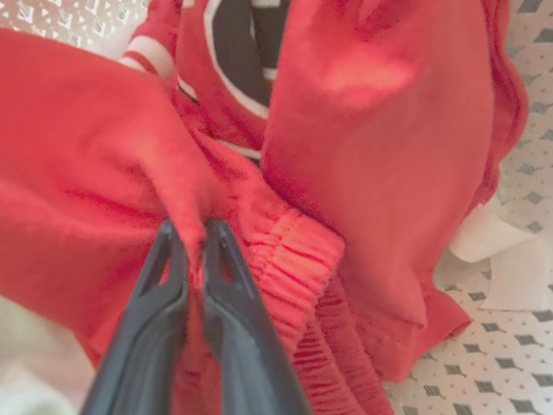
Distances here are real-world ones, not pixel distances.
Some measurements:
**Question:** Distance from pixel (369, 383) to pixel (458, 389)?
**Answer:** 1.9 in

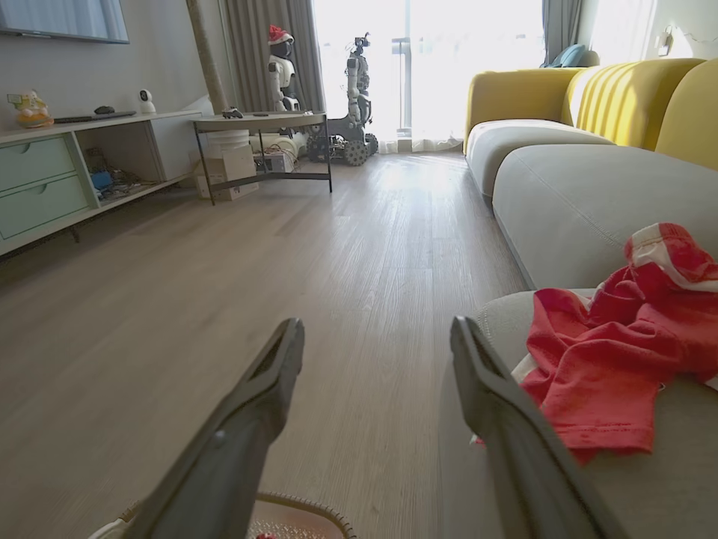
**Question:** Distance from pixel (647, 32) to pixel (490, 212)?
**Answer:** 62.5 in

